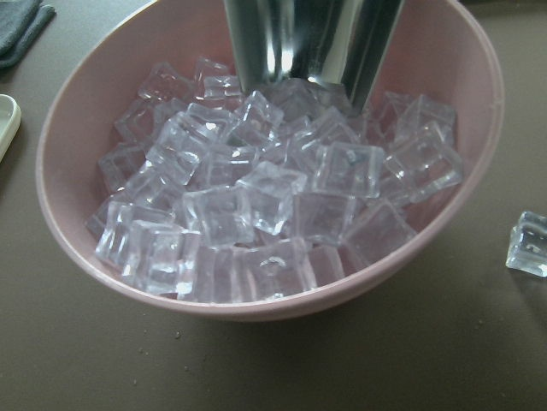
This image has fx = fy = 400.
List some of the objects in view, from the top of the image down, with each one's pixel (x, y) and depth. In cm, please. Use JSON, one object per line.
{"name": "dark gray cloth", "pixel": [21, 21], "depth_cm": 41.8}
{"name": "metal cup", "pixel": [322, 42], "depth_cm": 20.3}
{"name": "pink bowl", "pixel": [438, 50], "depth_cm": 19.1}
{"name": "clear ice cube", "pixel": [205, 68], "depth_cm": 24.3}
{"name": "clear ice cube", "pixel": [164, 83], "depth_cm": 23.7}
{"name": "clear ice cube", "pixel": [426, 165], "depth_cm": 17.3}
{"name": "clear ice cube", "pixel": [117, 166], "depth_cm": 21.9}
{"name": "clear ice cube", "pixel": [270, 187], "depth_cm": 18.2}
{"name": "clear ice cube", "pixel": [222, 215], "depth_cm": 17.8}
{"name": "clear ice cube", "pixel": [527, 247], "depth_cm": 20.2}
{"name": "clear ice cube", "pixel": [112, 247], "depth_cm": 17.7}

